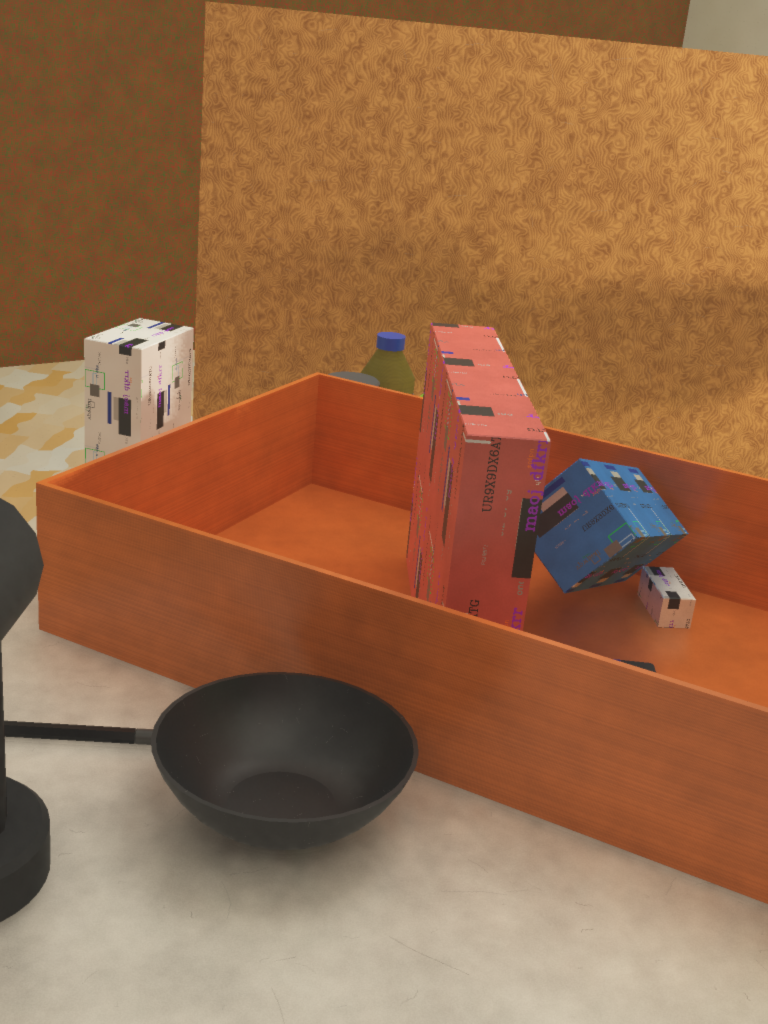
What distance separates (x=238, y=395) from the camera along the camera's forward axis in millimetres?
1561

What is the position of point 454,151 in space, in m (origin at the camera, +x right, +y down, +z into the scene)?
(0.083, -0.426, 1.420)

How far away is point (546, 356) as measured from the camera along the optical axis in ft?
4.917

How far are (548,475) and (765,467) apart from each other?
1.723 ft

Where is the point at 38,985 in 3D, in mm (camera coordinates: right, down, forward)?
(-170, 233, 592)

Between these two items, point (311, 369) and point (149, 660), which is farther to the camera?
point (311, 369)

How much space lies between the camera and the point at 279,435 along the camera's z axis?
3.799 feet

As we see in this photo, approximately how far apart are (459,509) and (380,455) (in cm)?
44.0

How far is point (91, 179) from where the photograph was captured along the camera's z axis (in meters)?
3.564

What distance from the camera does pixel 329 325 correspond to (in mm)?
1514

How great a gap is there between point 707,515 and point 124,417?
0.521m

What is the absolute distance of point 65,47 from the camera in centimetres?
338.3

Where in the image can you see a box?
[475,479]

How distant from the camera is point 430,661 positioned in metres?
0.755

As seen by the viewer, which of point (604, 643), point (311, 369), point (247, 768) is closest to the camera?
point (247, 768)

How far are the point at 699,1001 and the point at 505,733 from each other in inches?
7.50

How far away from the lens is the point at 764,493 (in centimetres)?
102.5

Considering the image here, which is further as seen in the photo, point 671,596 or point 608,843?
point 671,596
